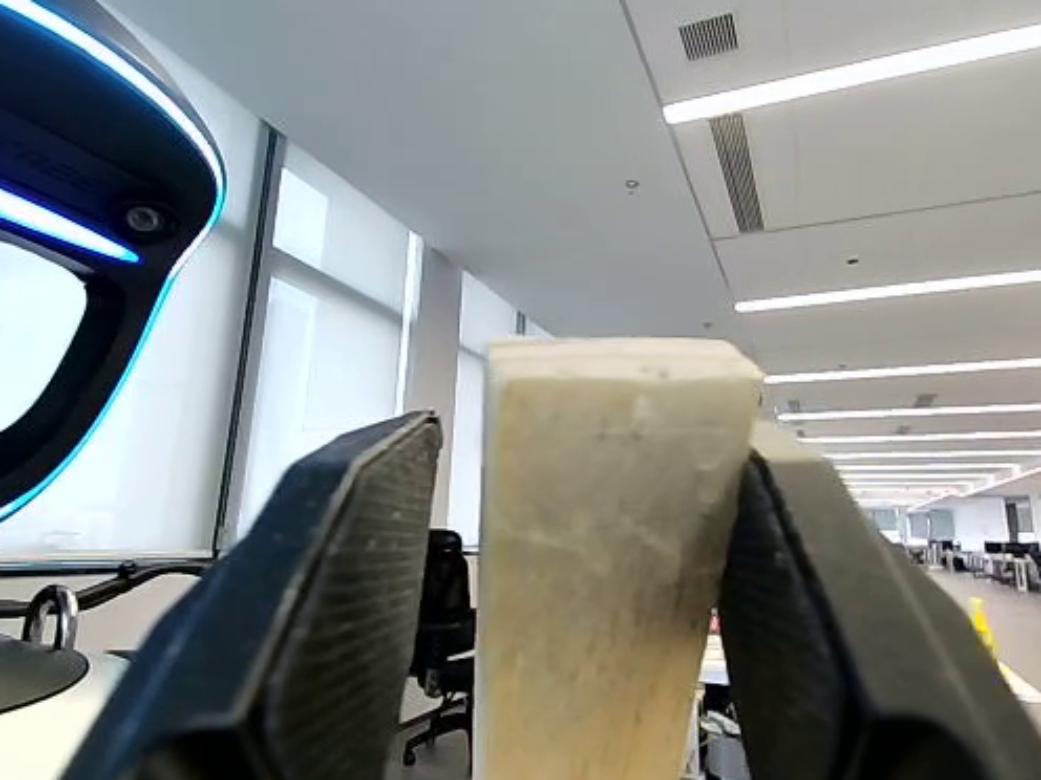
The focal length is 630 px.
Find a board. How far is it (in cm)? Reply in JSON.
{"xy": [618, 439], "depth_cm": 7.7}
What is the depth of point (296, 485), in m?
0.07
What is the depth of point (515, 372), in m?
0.08
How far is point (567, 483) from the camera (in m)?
0.08
